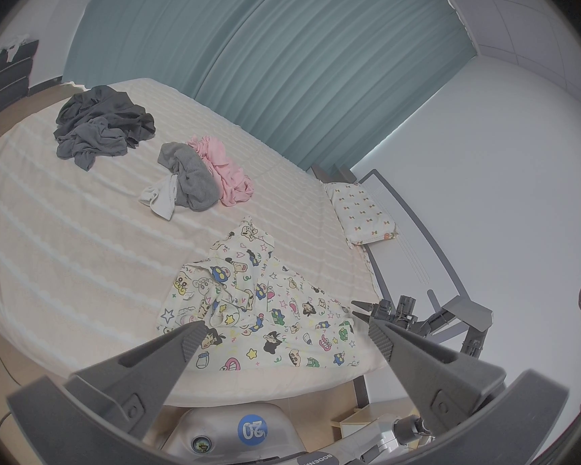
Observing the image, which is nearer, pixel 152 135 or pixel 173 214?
pixel 173 214

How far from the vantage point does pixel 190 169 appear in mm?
409

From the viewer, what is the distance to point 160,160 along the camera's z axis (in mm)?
457

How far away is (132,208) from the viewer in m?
0.325

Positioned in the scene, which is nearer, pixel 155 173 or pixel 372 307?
pixel 155 173

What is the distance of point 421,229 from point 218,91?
187.0 cm

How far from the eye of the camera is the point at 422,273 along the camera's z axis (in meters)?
0.911

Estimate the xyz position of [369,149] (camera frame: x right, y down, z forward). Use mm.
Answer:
(854, -897, 1700)

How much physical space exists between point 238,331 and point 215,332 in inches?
1.87

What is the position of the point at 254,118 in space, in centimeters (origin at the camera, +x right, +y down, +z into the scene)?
(-30.9, -100.3, 136.1)

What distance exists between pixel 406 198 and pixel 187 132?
147.8 centimetres

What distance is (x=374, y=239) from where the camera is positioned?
44.85 inches

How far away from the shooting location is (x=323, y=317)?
0.520 m

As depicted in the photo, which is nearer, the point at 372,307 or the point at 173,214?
the point at 173,214

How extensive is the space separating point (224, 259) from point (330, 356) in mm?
414

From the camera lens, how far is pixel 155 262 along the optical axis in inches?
12.14

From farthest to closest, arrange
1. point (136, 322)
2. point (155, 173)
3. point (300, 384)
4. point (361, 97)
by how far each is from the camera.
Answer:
point (361, 97)
point (155, 173)
point (300, 384)
point (136, 322)

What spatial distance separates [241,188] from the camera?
617 mm

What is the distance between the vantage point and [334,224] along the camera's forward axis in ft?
3.687

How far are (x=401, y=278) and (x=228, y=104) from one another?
6.149 feet

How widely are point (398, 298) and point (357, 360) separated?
0.659 metres

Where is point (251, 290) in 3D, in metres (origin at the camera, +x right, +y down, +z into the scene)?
(-0.095, 0.141, 0.409)

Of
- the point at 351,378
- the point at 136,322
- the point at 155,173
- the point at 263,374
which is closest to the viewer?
the point at 136,322
